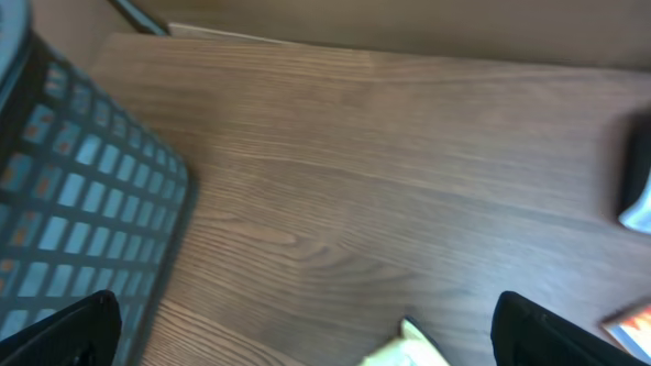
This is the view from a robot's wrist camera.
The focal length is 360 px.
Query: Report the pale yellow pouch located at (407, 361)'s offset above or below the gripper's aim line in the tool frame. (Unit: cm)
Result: Move the gripper 20.8 cm down.
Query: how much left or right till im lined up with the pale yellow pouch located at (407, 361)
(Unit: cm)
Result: Probably 9.6 cm right.
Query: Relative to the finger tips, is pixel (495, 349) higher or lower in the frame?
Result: In the frame, pixel (495, 349) appears lower than the finger tips.
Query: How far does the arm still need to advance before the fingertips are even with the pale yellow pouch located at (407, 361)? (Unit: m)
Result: About 0.145 m along the axis.
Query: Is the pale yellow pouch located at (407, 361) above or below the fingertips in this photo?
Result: The pale yellow pouch located at (407, 361) appears below the fingertips in the photo.
